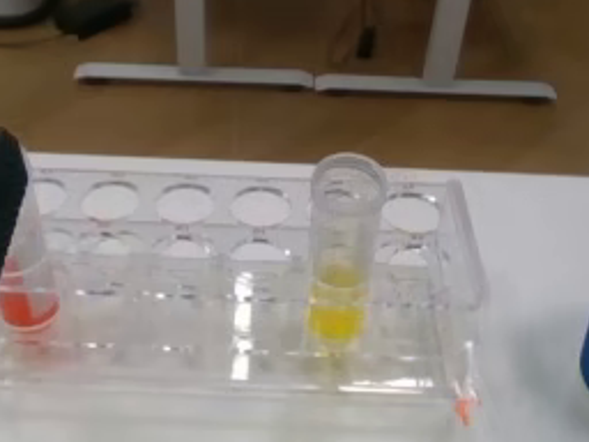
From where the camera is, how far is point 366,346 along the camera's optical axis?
0.39 m

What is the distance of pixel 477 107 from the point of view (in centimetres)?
184.6

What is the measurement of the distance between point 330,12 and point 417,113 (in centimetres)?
53.8

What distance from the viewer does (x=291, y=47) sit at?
6.624 ft

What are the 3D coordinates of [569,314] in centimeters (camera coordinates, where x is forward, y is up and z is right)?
(42.6, -5.1, 15.2)

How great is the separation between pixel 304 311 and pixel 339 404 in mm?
49

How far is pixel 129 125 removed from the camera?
1715mm

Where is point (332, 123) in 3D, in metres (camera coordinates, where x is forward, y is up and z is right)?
(1.765, 0.232, 0.086)

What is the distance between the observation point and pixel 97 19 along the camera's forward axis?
6.566ft

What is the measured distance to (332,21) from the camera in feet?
6.98

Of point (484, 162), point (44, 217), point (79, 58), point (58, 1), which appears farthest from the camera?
point (58, 1)

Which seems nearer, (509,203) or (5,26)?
(509,203)

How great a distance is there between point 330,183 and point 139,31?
6.098 feet

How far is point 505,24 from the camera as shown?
85.24 inches

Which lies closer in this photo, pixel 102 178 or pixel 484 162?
pixel 102 178

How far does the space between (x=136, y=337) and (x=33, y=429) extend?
68mm

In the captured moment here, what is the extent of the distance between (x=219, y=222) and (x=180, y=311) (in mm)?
55

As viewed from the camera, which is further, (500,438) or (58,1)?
(58,1)

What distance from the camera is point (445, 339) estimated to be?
0.37 m

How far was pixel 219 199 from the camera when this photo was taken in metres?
0.38

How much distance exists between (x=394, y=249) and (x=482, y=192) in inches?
5.84

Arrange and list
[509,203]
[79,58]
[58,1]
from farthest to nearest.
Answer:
1. [58,1]
2. [79,58]
3. [509,203]

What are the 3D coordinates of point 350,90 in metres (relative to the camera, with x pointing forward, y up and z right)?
(1.858, 0.324, 0.137)
